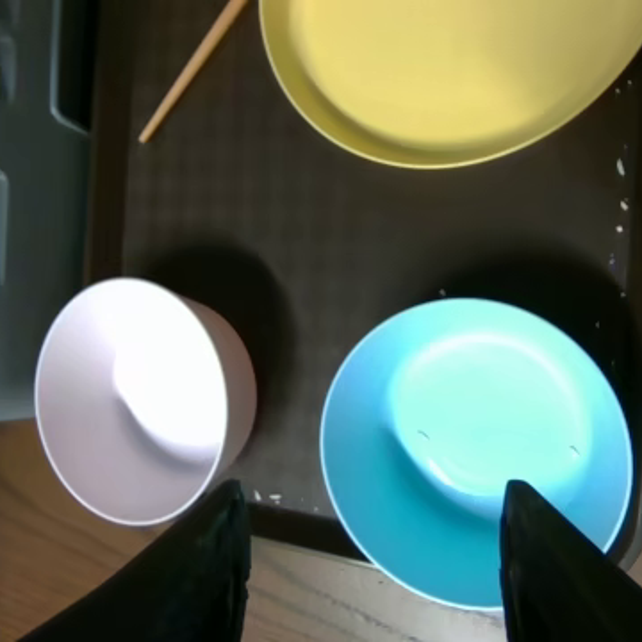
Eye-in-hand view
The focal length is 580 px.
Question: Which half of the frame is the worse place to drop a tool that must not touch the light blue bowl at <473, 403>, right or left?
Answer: right

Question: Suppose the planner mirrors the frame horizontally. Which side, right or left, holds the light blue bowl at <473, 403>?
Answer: left

